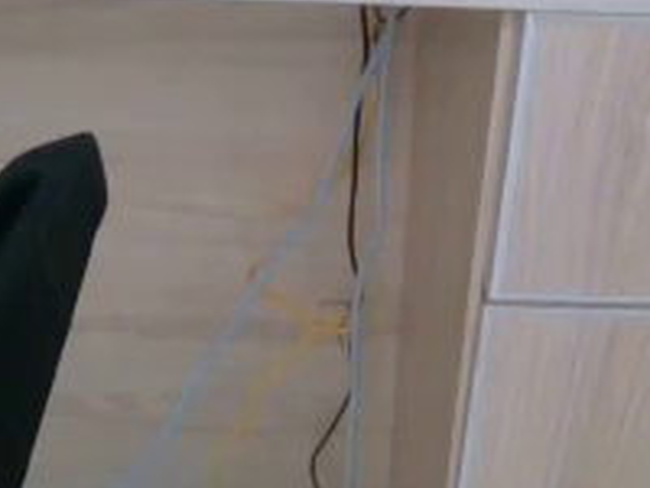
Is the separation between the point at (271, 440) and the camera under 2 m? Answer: Yes
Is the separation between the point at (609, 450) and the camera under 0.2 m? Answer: No
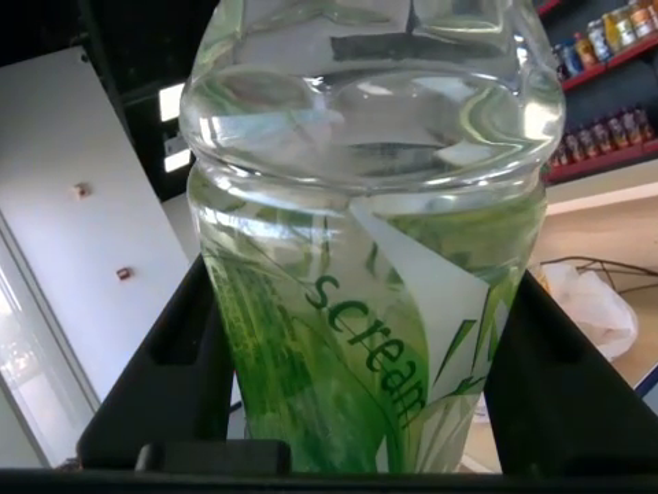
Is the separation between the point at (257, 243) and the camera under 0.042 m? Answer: No
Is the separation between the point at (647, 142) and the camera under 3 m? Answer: Yes
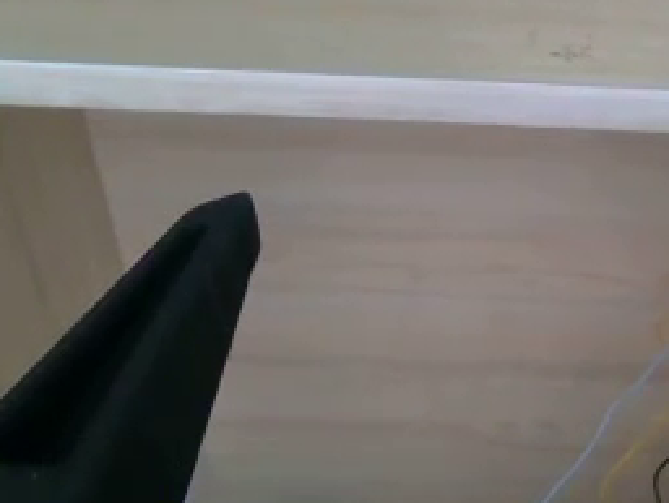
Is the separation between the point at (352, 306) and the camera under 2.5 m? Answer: Yes
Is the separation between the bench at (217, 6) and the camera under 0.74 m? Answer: Yes
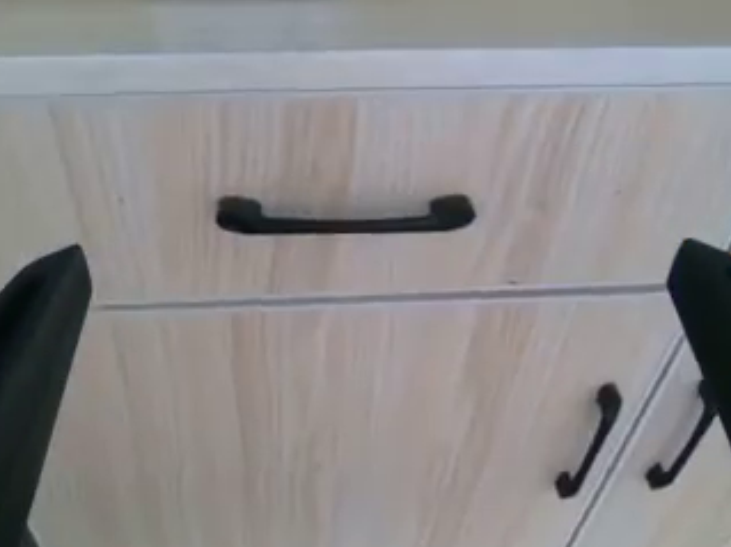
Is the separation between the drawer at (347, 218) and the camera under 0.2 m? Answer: No
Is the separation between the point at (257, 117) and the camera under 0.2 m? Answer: No
